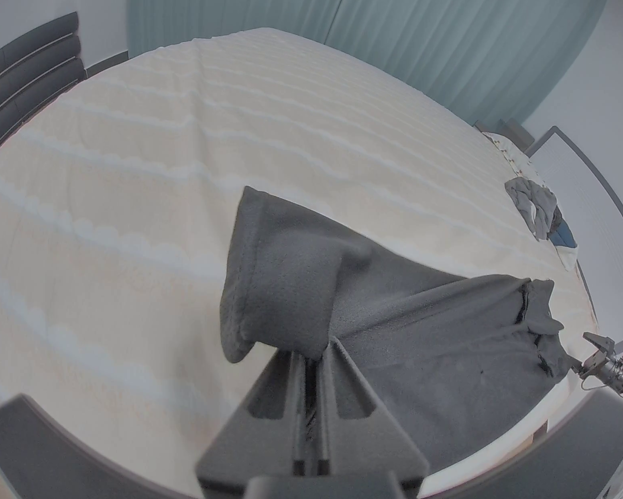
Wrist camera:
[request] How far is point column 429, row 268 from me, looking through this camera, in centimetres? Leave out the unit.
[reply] 19.0
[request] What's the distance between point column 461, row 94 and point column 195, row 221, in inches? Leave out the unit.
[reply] 73.1
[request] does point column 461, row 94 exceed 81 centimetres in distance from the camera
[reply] yep
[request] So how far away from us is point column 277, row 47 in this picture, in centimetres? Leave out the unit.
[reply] 50.3
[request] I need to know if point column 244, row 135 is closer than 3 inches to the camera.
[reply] nope
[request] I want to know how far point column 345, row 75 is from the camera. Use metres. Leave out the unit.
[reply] 0.507
